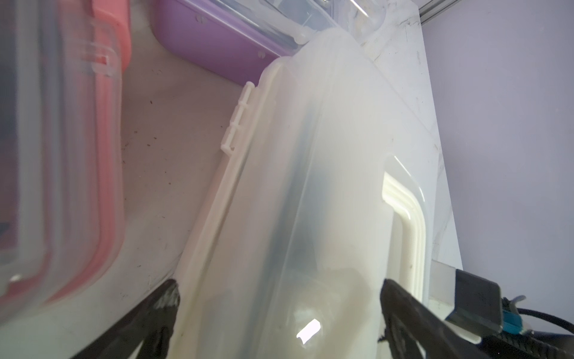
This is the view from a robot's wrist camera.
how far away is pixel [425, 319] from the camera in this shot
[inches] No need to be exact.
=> Approximately 3 in.
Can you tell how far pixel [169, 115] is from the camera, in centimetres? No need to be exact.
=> 17 cm or so.
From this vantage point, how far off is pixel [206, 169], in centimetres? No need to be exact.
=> Looks like 19 cm.
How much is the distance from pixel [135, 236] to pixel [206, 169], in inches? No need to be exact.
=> Around 3 in, point to point.
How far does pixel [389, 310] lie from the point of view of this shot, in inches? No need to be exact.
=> Close to 3 in.
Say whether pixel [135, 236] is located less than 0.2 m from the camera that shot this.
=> yes
